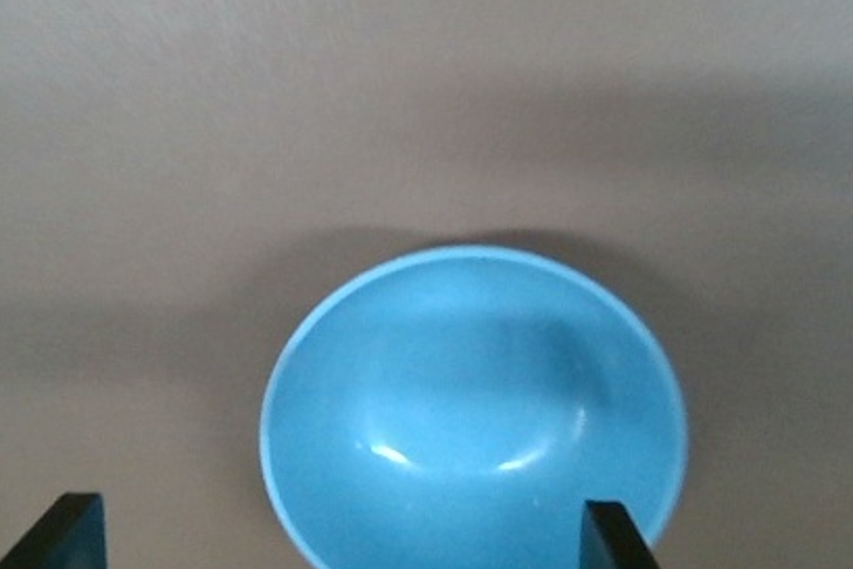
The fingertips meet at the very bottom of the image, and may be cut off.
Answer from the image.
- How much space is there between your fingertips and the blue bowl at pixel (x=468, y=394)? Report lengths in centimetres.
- 14.2 cm.
